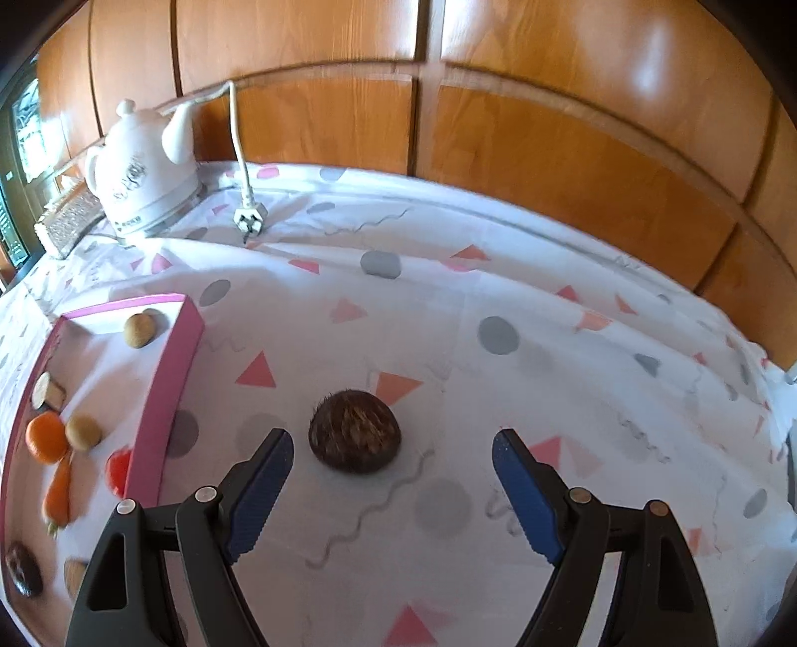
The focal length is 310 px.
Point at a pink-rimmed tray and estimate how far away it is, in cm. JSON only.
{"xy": [131, 389], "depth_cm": 15.4}
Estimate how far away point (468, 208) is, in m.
0.278
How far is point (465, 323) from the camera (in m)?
0.204
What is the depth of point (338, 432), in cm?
13.8
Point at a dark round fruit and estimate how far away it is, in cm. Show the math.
Pixel: (355, 434)
Edges: (313, 417), (399, 446)
Span in pixels = sqrt((399 - 313)^2 + (446 - 417)^2) = 91 px
Actual span ≈ 4.4 cm
Distance from the camera = focal length * actual span / span in pixels = 310 * 4.4 / 91 = 15.0 cm
